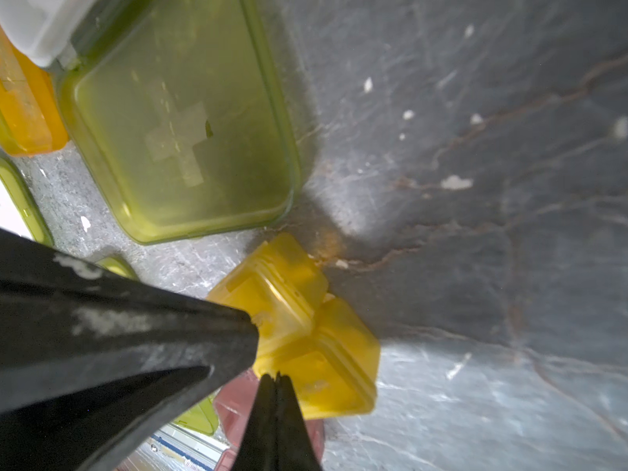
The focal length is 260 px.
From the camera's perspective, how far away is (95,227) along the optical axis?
5.95 inches

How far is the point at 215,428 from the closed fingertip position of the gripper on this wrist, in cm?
13.5

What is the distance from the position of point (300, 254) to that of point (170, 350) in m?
0.050

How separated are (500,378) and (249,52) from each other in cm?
12.2

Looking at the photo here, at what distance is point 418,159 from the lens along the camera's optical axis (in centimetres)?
7.5

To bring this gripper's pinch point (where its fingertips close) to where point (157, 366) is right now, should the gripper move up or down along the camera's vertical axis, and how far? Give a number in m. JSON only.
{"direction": "up", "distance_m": 0.022}

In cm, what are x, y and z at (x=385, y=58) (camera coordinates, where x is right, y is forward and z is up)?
(1.7, 6.7, 4.0)

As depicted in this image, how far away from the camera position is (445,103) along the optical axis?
2.66 inches

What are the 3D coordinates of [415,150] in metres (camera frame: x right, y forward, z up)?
(0.026, 0.074, 0.021)

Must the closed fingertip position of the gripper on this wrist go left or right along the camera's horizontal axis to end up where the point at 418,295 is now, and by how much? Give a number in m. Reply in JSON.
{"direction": "right", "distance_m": 0.046}

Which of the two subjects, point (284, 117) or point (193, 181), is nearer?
point (284, 117)

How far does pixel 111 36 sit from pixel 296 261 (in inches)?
3.66

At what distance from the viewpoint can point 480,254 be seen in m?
0.080

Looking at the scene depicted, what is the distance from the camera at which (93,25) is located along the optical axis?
0.075 meters

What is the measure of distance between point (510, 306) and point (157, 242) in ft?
0.445

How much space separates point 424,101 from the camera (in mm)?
69

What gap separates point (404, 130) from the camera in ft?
0.239

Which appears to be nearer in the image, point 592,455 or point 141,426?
point 141,426

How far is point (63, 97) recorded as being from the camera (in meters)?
0.097

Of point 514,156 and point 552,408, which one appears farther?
point 552,408

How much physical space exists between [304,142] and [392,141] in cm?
2.5

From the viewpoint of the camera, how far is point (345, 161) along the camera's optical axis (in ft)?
0.266

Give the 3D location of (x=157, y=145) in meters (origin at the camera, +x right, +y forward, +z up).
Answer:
(-0.064, 0.099, 0.034)

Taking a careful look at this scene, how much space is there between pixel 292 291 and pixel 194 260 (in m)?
0.072

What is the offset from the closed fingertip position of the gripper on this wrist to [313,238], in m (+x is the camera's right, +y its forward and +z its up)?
(0.011, 0.001, 0.050)
